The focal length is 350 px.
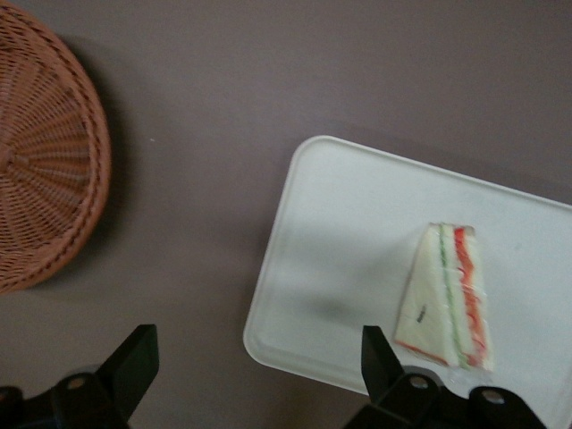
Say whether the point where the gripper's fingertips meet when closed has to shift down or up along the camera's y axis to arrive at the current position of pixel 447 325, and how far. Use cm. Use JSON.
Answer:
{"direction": "down", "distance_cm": 4.2}

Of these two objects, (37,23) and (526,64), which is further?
(526,64)

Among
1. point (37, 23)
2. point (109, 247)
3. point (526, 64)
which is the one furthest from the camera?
point (109, 247)

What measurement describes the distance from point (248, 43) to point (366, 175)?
18.5 cm

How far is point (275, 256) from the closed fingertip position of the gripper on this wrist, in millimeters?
223

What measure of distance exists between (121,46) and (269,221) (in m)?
0.244

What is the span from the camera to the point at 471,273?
0.324 m

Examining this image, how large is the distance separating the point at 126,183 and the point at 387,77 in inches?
11.96

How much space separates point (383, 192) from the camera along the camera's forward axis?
0.369 m

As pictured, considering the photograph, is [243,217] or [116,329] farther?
[116,329]

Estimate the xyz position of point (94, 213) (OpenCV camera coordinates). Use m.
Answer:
(-0.190, -0.006, 0.338)

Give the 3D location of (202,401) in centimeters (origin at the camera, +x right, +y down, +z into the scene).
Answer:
(-10.5, 22.3, 42.0)

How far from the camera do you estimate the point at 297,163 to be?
37.0 centimetres

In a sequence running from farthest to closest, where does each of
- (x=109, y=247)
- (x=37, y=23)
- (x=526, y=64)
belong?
(x=109, y=247) > (x=526, y=64) > (x=37, y=23)

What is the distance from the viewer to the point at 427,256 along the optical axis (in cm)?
35.3

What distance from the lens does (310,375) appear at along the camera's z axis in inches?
15.81

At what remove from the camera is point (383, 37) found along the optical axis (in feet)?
1.147

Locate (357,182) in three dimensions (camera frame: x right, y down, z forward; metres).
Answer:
(0.074, -0.039, 0.369)

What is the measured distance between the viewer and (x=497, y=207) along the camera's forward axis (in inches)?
14.31

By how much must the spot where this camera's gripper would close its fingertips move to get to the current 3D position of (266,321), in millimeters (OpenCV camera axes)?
(-13, 65, 235)

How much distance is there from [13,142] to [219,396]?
37.0 cm

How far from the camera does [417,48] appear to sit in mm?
349

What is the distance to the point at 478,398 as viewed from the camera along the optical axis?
9.5 cm

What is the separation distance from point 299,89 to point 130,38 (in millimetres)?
188

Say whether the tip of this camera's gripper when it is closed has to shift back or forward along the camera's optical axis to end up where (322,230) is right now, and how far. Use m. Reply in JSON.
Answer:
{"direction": "forward", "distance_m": 0.216}

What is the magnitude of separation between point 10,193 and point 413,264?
452 millimetres

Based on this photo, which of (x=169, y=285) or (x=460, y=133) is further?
(x=169, y=285)
